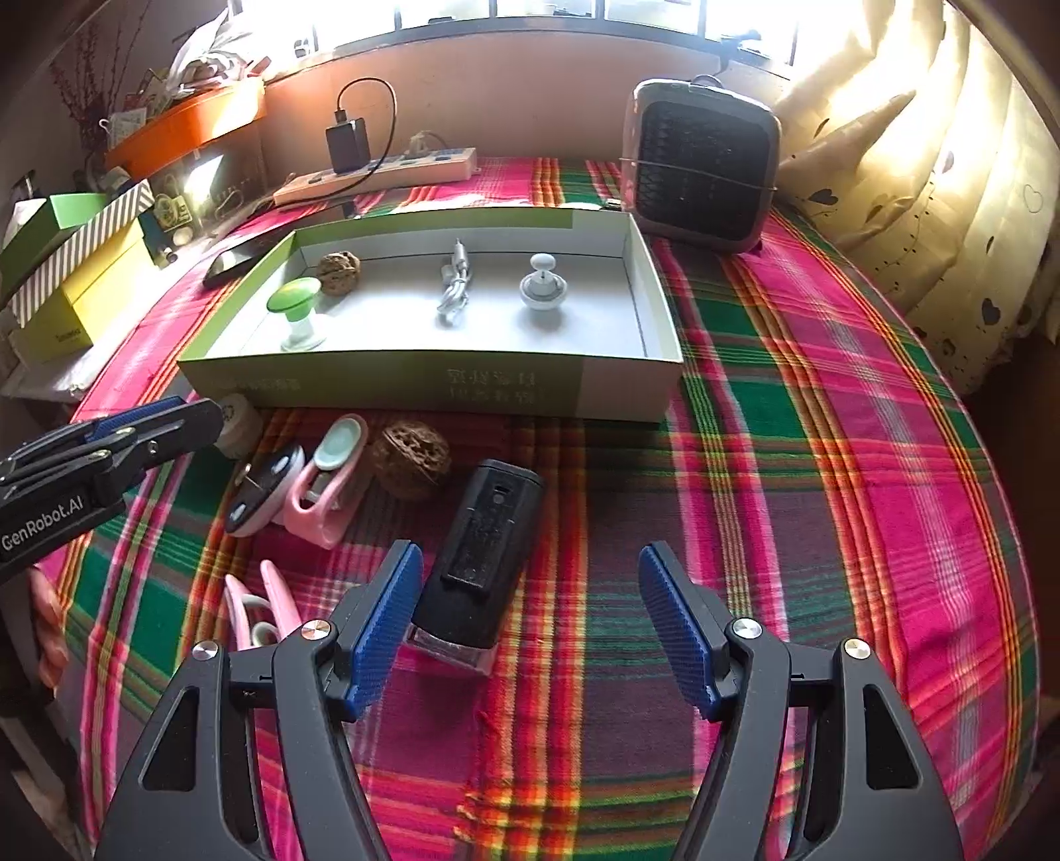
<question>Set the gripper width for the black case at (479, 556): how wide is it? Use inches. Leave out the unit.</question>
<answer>0.9</answer>
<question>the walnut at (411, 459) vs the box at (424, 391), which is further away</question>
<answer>box</answer>
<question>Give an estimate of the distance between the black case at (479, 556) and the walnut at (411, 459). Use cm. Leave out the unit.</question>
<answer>4.1</answer>
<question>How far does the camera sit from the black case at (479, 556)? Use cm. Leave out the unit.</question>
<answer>11.4</answer>
